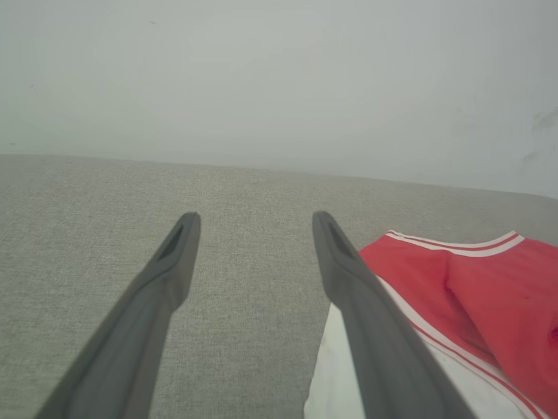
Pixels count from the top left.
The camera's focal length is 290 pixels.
the shirt near (477, 273) further than 50 centimetres from cam No.
I want to know how far the spot at pixel (229, 287) is from the camera. 22.2 centimetres.
does the camera sit more than 45 centimetres from the spot at pixel (441, 113) Yes.
Which is farther away in this picture, the spot at pixel (107, 41) or the spot at pixel (374, 298)? The spot at pixel (107, 41).
